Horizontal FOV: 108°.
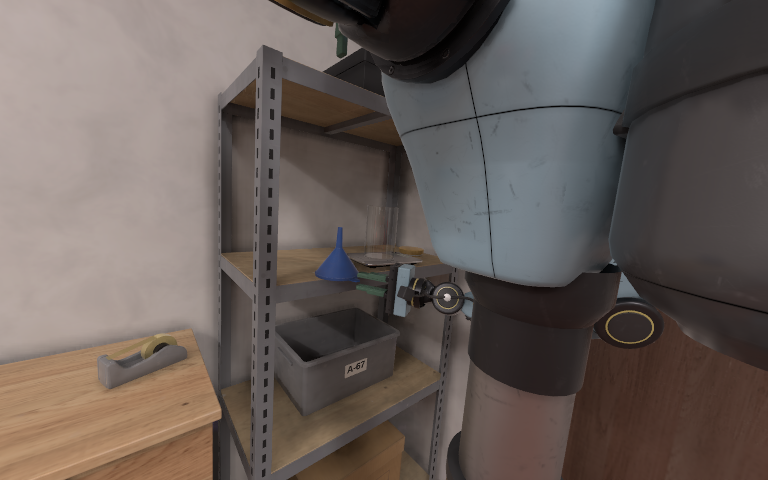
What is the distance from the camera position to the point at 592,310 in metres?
0.216

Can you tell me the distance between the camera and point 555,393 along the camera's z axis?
9.31 inches

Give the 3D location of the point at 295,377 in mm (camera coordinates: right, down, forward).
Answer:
(-276, 428, 876)

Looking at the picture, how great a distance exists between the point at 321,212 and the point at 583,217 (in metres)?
1.010

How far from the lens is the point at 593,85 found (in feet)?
0.461

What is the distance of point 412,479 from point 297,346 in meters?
0.737

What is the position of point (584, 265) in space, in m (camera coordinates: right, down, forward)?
(0.146, 0.019, 0.205)

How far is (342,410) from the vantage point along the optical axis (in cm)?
89.1

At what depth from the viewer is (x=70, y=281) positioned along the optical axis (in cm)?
69.5

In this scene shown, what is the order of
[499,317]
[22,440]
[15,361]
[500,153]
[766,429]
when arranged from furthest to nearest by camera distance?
[15,361] > [766,429] > [22,440] > [499,317] > [500,153]

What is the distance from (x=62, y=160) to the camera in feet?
2.157

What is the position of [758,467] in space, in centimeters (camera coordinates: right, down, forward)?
(77.0, 46.8, 57.9)

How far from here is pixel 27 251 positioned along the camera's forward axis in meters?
0.644

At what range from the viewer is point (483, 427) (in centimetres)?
26.9

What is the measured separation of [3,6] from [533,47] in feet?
3.385

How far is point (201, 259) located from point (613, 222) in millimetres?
997

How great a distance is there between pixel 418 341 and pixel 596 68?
1.266 metres

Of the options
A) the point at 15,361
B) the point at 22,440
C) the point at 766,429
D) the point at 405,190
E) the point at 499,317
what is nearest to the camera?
the point at 499,317

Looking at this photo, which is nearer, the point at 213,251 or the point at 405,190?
the point at 213,251

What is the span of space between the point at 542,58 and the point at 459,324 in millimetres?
1082

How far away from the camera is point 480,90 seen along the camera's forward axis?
164 millimetres

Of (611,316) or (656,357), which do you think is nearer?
(611,316)

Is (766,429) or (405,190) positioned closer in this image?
(766,429)
